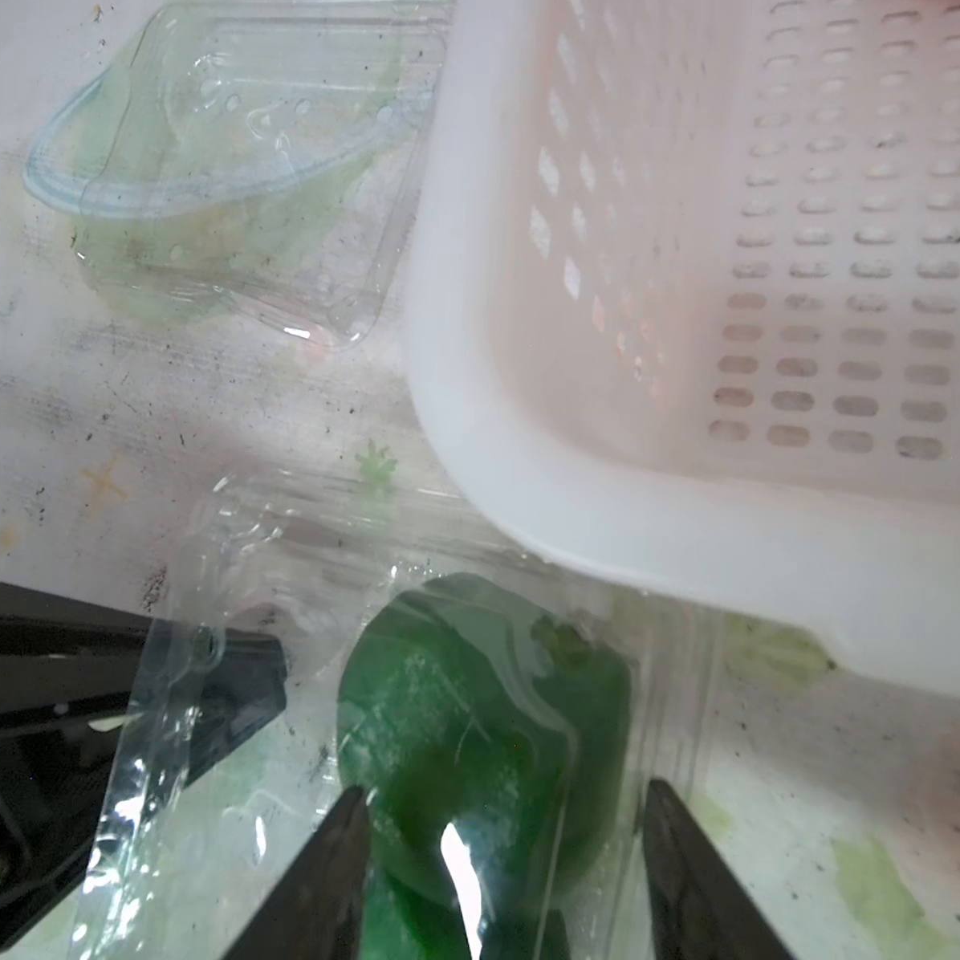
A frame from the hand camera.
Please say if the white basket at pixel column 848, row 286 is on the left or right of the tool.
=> Relative to my fingers, the white basket at pixel column 848, row 286 is on my right.
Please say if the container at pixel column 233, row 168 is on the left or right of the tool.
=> Relative to my fingers, the container at pixel column 233, row 168 is on my left.
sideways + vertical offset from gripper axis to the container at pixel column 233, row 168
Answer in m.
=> The alignment correction needed for the container at pixel column 233, row 168 in gripper coordinates is 0.125 m left and 0.104 m up.
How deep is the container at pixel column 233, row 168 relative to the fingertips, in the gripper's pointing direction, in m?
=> In the pointing direction, the distance still to close between the jaws and the container at pixel column 233, row 168 is 0.222 m.
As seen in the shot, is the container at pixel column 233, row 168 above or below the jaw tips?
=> The container at pixel column 233, row 168 appears above the jaw tips in the shot.
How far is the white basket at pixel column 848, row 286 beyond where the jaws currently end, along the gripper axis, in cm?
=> The remaining forward travel before the fingers are even with the white basket at pixel column 848, row 286 is 10.3 cm.
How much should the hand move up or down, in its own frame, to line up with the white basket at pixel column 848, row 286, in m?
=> In the end effector's frame, the vertical correction needed to align with the white basket at pixel column 848, row 286 is 0.070 m up.
